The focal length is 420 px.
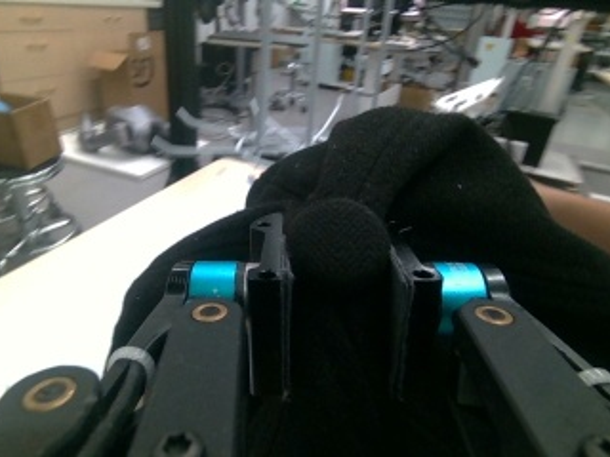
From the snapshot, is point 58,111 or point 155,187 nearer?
point 155,187

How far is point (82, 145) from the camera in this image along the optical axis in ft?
8.186

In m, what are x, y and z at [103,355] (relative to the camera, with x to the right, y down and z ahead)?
(-0.186, 0.117, 0.372)

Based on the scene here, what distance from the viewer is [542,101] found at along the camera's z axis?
3067 millimetres

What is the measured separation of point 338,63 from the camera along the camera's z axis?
412.1 cm

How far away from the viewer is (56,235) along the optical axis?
5.162 ft

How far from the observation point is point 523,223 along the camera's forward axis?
0.097m

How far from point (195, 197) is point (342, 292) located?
2.046 ft

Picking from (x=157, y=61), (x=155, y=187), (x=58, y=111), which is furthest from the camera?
(x=157, y=61)

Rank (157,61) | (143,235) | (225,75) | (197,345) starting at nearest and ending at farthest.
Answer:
(197,345), (143,235), (157,61), (225,75)

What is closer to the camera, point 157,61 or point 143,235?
point 143,235

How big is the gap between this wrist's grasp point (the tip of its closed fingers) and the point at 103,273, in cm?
43.9

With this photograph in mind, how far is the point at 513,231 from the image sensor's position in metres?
0.097

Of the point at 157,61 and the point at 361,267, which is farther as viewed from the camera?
the point at 157,61

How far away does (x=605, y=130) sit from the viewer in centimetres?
430.2

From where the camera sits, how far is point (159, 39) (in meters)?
2.998

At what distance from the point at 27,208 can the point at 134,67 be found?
180.7 cm

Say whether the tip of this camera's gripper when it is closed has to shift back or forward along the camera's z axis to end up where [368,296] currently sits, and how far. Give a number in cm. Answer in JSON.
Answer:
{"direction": "back", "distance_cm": 2.3}

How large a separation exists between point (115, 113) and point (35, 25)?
0.733 m

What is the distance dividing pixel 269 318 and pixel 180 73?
1789 mm

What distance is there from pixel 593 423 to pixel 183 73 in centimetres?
182.7

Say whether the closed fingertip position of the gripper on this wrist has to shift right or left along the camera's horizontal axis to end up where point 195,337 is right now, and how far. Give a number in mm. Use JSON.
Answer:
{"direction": "left", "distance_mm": 21}

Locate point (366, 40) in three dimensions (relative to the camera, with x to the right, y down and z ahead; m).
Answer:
(0.390, -1.188, 2.630)

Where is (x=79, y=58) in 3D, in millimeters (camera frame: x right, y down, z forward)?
(-1572, -1188, 2792)

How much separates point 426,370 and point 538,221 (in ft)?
0.145

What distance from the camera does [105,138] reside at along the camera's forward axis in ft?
8.121

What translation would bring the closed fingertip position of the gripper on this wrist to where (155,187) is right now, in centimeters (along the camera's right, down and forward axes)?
(-81.6, -22.9, 209.3)
